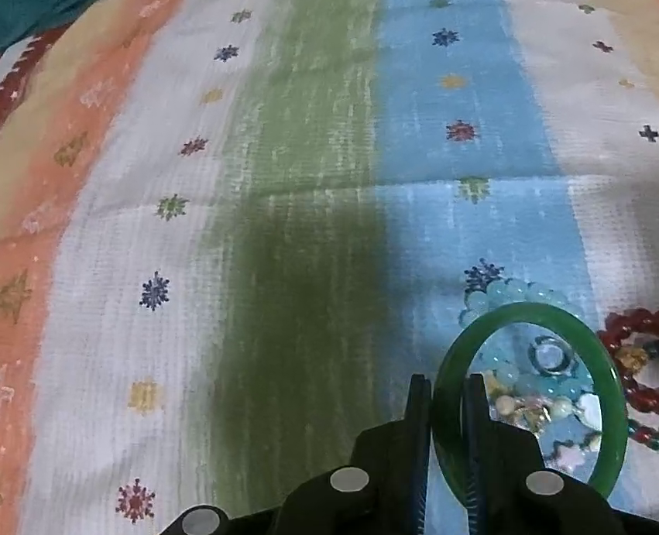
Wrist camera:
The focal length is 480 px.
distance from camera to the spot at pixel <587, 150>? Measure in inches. I'd say 10.8in.
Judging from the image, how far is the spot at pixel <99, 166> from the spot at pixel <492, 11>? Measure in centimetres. ~36.1cm
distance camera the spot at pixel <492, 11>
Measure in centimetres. Maybe 37.4cm.
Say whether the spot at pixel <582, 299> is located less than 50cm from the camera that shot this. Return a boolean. True
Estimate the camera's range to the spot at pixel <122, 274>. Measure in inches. It's roughly 10.9in from the lens.
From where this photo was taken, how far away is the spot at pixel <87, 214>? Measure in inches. Roughly 12.2in.
